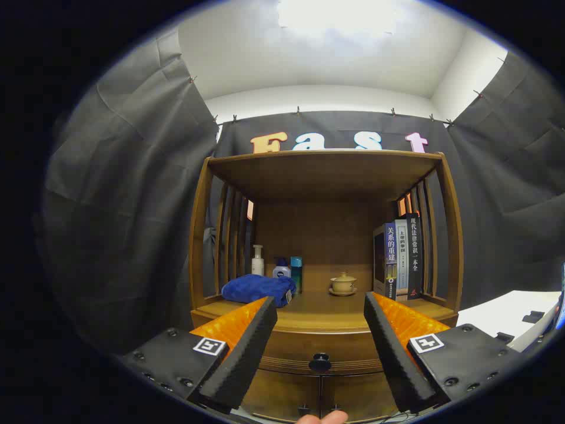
I want to know how far the folded blue cloth at pixel (258, 289) is from the camera. In m, please. approximately 0.460 metres
closest to cam between the white pump bottle at pixel (258, 261) and the small dark round knob at pixel (320, 362)? the small dark round knob
Pick the farther one: the spot at pixel (442, 161) or the saucer at pixel (343, 293). the saucer at pixel (343, 293)
How far from the camera would you say the spot at pixel (345, 135) is, in m? approximately 1.503 metres
Distance of the spot at pixel (355, 317) from the lens, in m? approximately 0.336 metres
